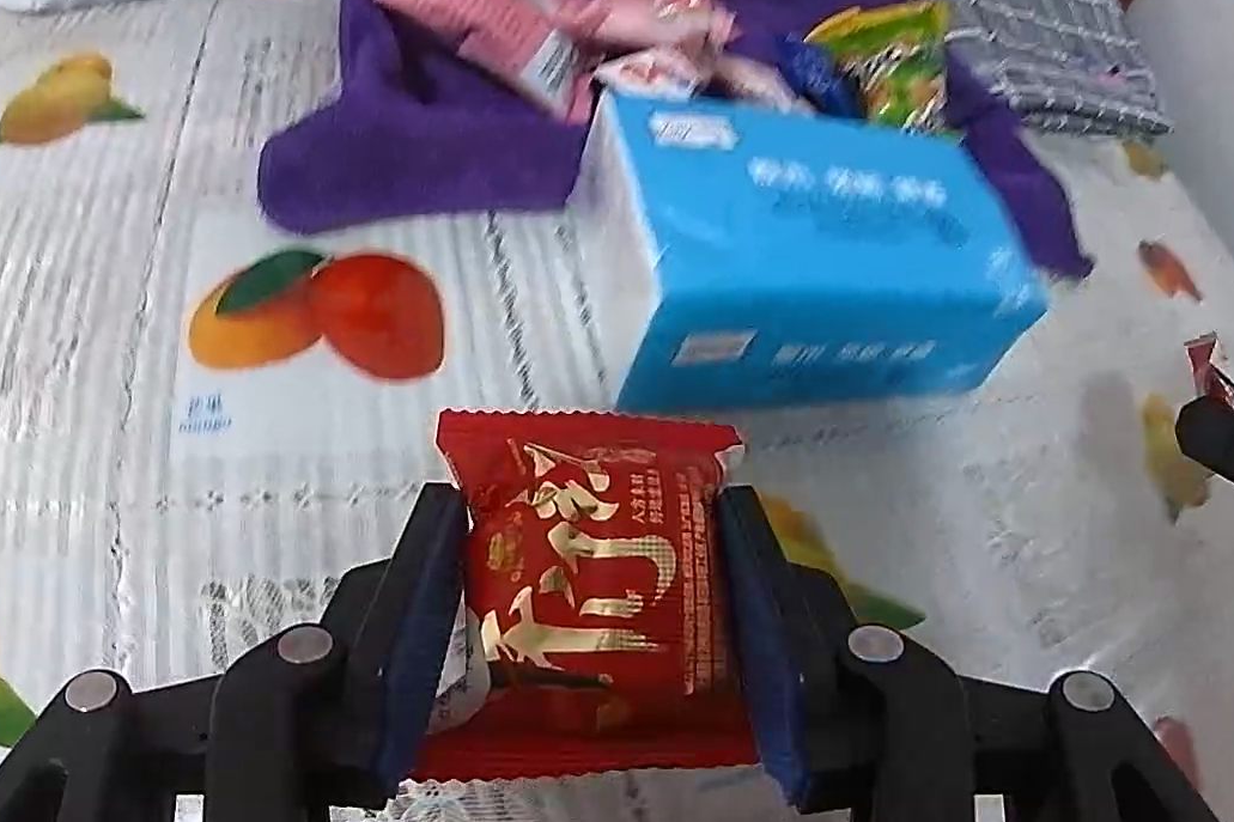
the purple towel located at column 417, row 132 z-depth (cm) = 23
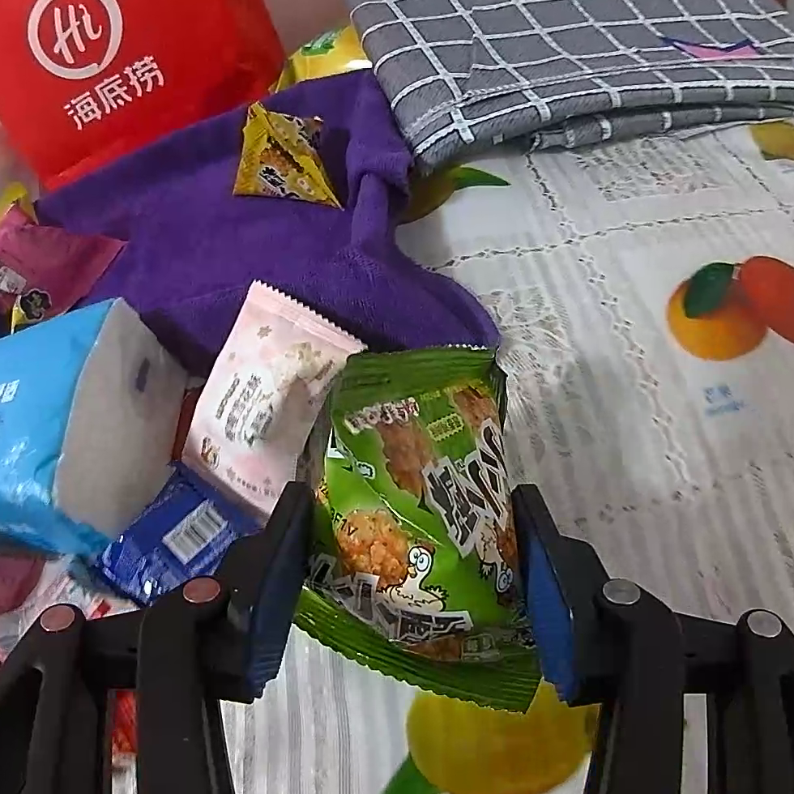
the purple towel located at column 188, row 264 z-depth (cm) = 26
